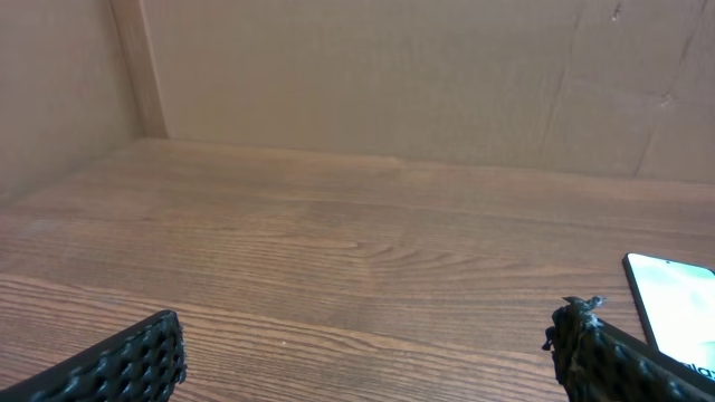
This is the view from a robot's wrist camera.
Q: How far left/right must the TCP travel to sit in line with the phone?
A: 0.295 metres right.
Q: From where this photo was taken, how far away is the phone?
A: Roughly 0.338 metres.
